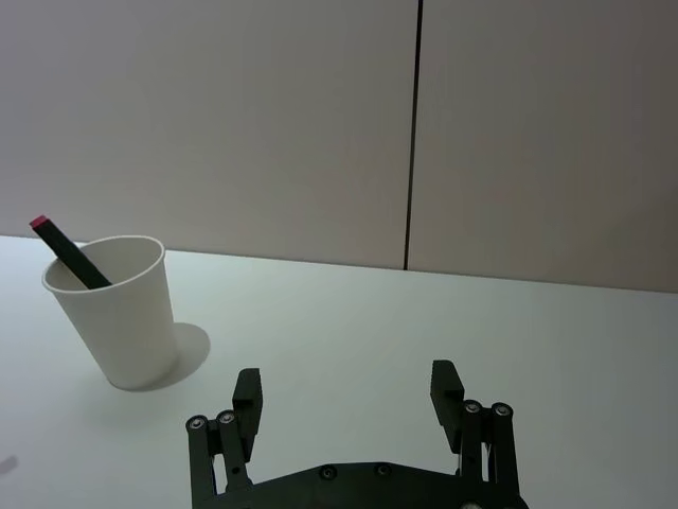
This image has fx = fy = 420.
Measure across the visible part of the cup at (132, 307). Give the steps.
True size ~ 12.8 cm
Opposite edges: (89, 244), (172, 366)
Size in the image = sqrt((172 - 89)**2 + (366 - 244)**2) = 148 px
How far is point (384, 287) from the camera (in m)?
0.48
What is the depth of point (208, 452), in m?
0.14
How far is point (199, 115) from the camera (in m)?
0.47
